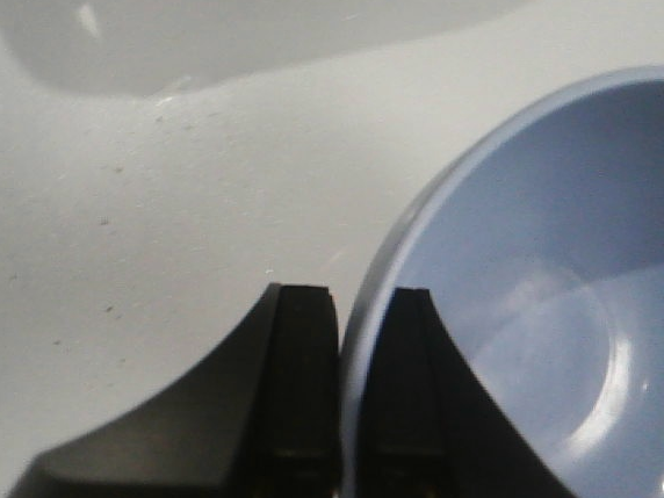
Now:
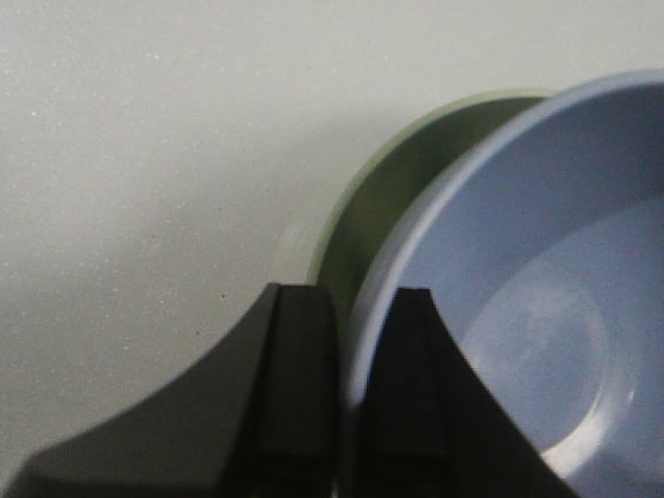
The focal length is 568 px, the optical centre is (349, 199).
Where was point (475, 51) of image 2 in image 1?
out of view
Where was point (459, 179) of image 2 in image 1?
moved
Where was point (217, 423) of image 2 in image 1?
on the gripper
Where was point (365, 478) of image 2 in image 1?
on the gripper
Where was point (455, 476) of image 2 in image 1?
on the gripper
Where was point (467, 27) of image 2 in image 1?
out of view
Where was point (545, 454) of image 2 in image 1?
out of view
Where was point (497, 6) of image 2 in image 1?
out of view
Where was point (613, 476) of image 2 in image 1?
out of view
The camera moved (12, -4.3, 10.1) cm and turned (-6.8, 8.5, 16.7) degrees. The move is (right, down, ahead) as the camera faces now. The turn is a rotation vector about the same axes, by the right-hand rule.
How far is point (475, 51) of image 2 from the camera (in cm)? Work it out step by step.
Same point in image 1: out of view, so can't triangulate
Depth by eye: about 22.0 cm
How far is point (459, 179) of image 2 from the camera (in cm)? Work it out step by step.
Same point in image 1: it moved, so can't triangulate
Depth by eye: about 11.3 cm
